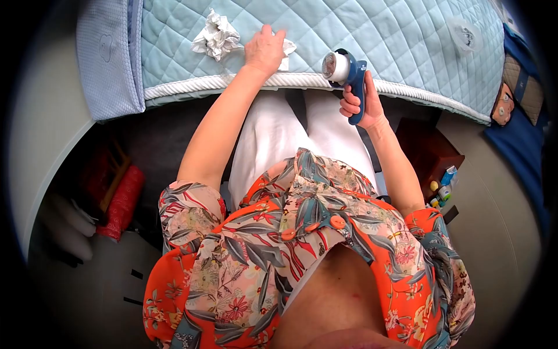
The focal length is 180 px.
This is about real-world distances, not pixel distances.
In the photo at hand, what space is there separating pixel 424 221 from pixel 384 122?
8.43 inches

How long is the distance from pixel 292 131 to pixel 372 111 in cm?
19.0

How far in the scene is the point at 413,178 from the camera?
28.4cm

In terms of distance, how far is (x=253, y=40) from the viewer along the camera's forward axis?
269mm

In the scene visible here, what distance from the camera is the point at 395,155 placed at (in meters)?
0.306

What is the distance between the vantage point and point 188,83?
366mm

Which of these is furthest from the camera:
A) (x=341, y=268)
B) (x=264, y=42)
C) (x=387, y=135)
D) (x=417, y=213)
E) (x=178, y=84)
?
(x=178, y=84)

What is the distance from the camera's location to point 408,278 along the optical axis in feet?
0.370

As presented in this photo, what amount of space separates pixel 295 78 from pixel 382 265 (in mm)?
413

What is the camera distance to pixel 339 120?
0.492m

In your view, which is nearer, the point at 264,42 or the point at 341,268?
the point at 341,268

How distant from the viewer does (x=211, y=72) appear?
361mm

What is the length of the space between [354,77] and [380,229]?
0.269 m

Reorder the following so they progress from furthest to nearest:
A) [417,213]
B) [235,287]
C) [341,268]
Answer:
1. [417,213]
2. [341,268]
3. [235,287]

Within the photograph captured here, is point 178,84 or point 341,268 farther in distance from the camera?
point 178,84

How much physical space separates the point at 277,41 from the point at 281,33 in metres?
0.035

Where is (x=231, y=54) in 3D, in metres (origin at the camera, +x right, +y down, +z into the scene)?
(-0.117, -0.262, 0.338)

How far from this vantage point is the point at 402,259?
0.408 ft

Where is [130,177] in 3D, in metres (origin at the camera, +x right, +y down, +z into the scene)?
(-1.239, 0.075, 1.067)

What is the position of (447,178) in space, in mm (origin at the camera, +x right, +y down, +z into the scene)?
(1161, 70, 857)

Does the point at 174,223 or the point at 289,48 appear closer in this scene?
the point at 174,223

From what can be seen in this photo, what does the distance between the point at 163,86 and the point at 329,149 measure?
44.5 centimetres

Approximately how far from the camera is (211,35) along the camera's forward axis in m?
0.273
